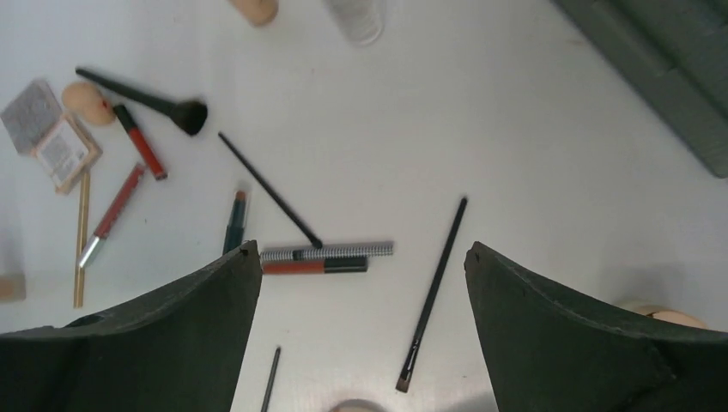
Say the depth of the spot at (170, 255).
Roughly 39cm.

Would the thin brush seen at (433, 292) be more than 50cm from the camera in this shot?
No

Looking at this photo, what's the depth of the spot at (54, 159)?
43cm from the camera.

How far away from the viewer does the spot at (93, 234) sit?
40cm.

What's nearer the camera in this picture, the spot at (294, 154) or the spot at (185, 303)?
The spot at (185, 303) is closer to the camera.

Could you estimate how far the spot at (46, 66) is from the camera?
Looks like 46cm.

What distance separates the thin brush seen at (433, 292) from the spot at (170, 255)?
Close to 28cm.

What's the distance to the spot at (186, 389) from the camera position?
9cm, roughly.

